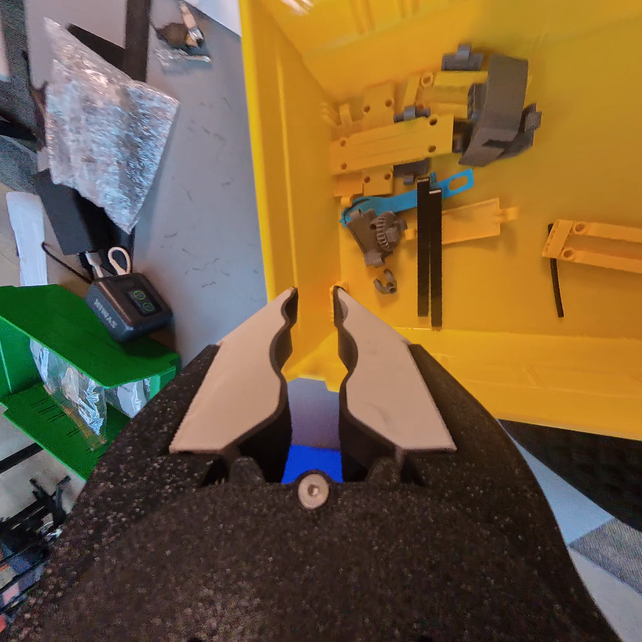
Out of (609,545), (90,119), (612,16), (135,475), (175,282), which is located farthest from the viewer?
(609,545)

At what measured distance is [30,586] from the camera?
217.7 cm

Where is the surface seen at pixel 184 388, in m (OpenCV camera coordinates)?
(-0.040, 0.020, 0.079)

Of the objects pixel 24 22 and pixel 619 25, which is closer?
pixel 619 25

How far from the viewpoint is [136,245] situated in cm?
34.9

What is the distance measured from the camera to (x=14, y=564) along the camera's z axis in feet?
6.951

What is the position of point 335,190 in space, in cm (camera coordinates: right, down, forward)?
(1.2, -11.0, 22.8)

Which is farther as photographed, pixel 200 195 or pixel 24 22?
pixel 24 22

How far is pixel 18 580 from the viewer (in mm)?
2004

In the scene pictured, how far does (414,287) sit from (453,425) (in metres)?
0.172

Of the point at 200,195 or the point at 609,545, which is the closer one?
the point at 200,195

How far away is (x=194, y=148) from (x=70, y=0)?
0.193 m

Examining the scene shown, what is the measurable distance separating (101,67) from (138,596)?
0.388m

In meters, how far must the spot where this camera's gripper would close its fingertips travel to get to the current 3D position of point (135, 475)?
0.113

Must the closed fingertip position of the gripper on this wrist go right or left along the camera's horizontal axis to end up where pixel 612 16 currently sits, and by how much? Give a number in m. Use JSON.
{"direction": "right", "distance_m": 0.161}

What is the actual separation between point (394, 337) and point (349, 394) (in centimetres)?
3.3

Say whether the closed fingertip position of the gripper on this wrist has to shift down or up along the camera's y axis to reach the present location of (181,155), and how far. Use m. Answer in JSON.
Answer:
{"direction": "up", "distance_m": 0.159}

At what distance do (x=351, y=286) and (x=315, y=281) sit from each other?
0.149 feet

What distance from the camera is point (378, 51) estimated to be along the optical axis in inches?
6.80

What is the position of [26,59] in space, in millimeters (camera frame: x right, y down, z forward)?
(-348, -309, 319)

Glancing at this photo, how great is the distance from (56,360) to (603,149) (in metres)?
0.635

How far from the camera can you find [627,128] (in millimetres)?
161

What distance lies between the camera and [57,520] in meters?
2.425

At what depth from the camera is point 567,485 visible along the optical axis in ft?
0.789

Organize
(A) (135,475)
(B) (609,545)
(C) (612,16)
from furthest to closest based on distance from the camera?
(B) (609,545) → (C) (612,16) → (A) (135,475)

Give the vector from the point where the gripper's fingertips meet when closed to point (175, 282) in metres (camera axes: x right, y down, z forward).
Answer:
(-0.186, -0.035, 0.192)

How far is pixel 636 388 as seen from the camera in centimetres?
13.6
